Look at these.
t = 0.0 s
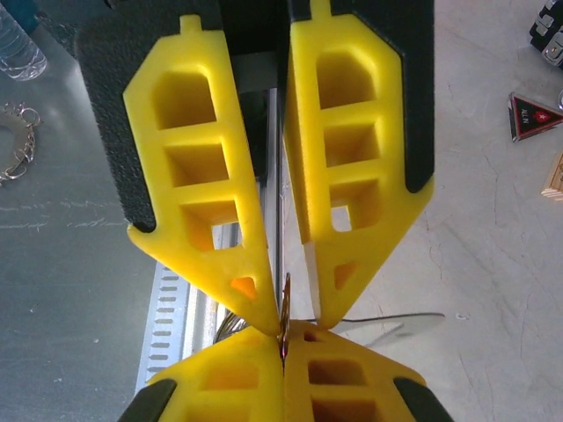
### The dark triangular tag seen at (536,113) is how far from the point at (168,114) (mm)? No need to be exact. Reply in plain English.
Straight-line distance, the point at (168,114) to the dark triangular tag seen at (536,113): 462 mm.

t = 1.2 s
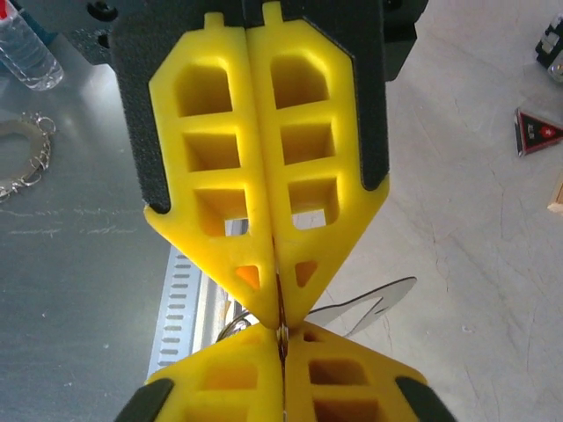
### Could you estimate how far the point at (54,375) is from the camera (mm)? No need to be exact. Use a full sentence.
In this image, the depth of the point at (54,375) is roughly 341 mm.

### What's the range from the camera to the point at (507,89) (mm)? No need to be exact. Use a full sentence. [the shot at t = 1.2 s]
The point at (507,89) lies at roughly 439 mm from the camera.

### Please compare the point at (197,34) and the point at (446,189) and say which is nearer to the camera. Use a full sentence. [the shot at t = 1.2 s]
Depth-wise, of the point at (197,34) and the point at (446,189), the nearer is the point at (197,34).

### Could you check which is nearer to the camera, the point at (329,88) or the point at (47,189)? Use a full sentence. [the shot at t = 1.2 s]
Depth-wise, of the point at (329,88) and the point at (47,189), the nearer is the point at (329,88).

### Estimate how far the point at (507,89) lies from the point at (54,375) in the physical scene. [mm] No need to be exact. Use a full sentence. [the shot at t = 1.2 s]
The segment joining the point at (54,375) and the point at (507,89) has a length of 616 mm.

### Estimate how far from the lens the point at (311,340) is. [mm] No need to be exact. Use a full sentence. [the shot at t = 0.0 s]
Looking through the camera, the point at (311,340) is about 80 mm away.

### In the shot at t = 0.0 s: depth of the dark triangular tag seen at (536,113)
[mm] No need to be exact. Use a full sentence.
The distance from the camera to the dark triangular tag seen at (536,113) is 390 mm.

